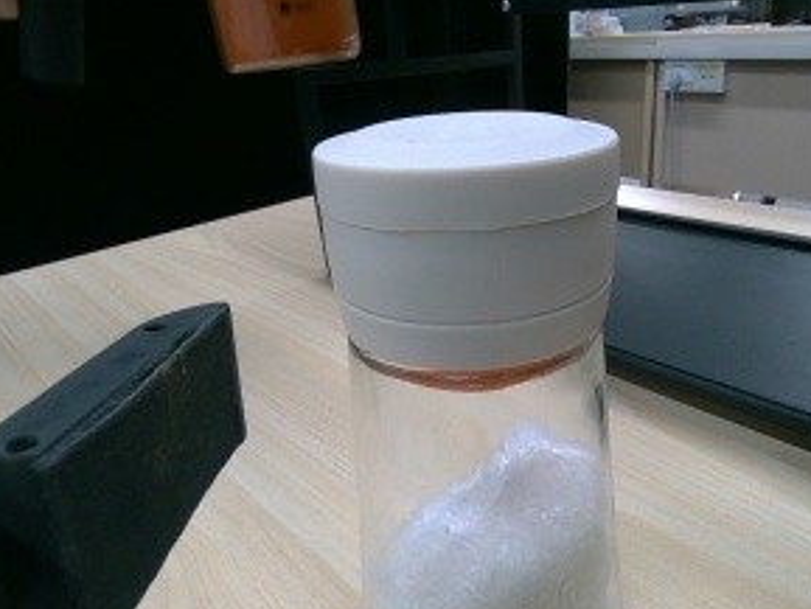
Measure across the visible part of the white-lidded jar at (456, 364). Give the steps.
Actual size ≈ 5.1 cm
Edges: (353, 365), (603, 364)
Apparent size = √((603 − 353)² + (365 − 364)²) = 250 px
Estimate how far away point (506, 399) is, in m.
0.114
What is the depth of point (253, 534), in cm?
22.4
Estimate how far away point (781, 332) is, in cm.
33.0
